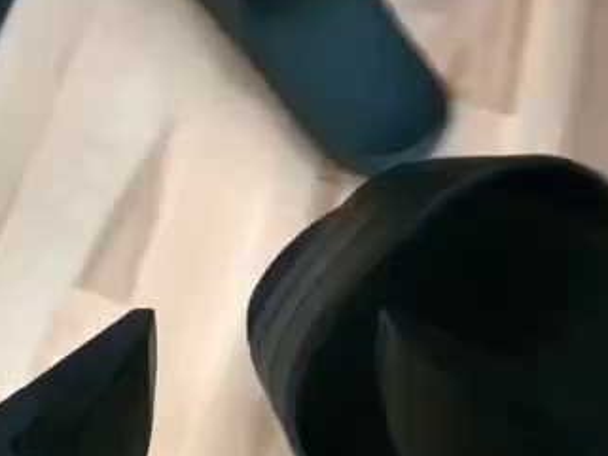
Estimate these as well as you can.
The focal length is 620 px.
The range from the camera to pixel 504,398 is 7.5 centimeters.
Along the camera's viewing axis, pixel 82,438 is 6.2 centimeters out.
The range from the camera to pixel 4,110 is 34.2 centimeters.
The picture puts pixel 281,229 at a depth of 34.2 centimeters.
In this image, the depth of pixel 336,127 is roughly 33.8 centimeters.
The Euclidean distance from pixel 584,106 to pixel 408,146 measures 12.6 centimeters.
The vector from pixel 504,398 to pixel 4,110 has a length of 34.6 centimeters.
